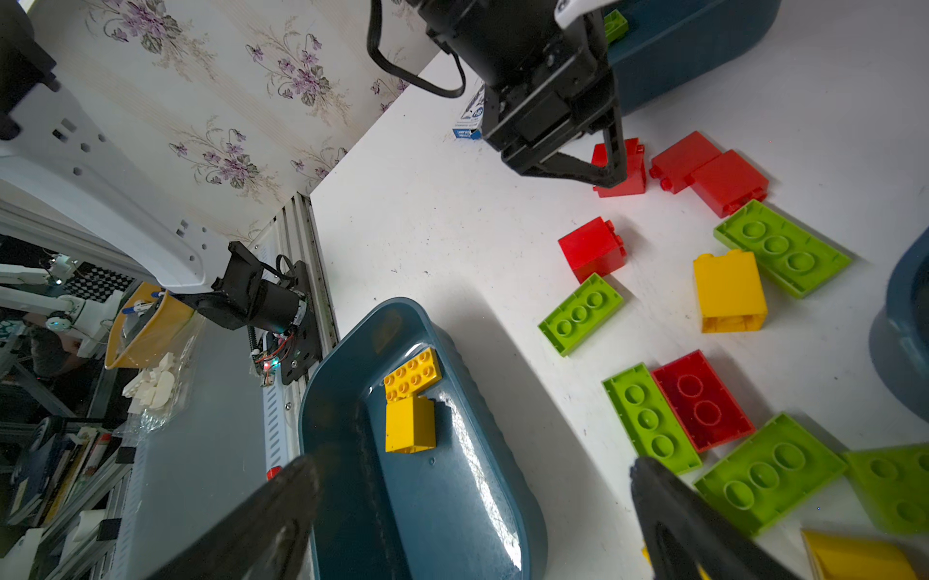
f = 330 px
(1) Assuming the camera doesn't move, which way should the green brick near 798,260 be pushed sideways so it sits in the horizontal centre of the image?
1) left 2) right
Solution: 1
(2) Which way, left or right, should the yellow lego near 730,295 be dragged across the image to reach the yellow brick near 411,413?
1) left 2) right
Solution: 1
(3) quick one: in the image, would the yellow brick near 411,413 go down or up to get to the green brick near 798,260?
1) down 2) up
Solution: 2
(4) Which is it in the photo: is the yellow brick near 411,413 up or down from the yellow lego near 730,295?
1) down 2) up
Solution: 1
